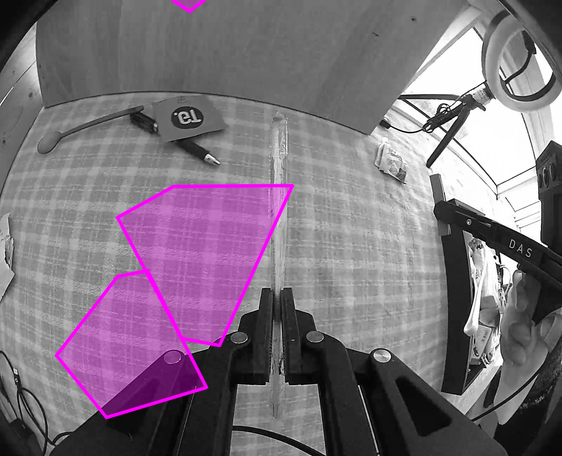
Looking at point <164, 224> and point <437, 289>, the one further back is point <437, 289>.
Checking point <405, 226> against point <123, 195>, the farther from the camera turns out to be point <405, 226>.
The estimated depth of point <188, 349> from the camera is 13 centimetres.
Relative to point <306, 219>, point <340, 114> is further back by 7 centimetres.
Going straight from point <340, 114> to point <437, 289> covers 28 centimetres.
